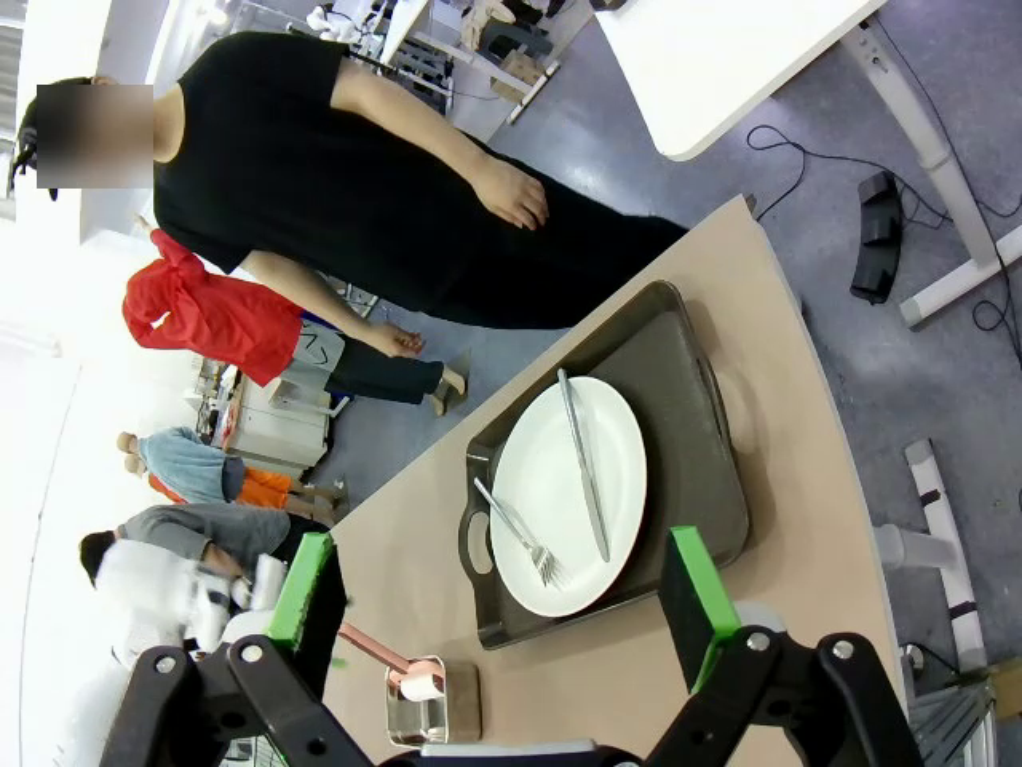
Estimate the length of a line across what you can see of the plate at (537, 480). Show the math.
Actual span ≈ 25.5 cm
Edge pixels: (561, 615), (576, 377)
Span in the image = √((576 - 561)² + (615 - 377)²) = 238 px
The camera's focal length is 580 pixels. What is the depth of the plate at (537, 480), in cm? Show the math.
Distance = focal length × actual span / span in the image = 580 × 25.5 / 238 = 62.1 cm
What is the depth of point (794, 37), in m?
0.508
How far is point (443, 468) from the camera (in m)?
0.905
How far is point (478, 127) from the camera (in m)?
3.498
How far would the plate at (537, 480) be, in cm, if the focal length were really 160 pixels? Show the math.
Distance = focal length × actual span / span in the image = 160 × 25.5 / 238 = 17.1 cm
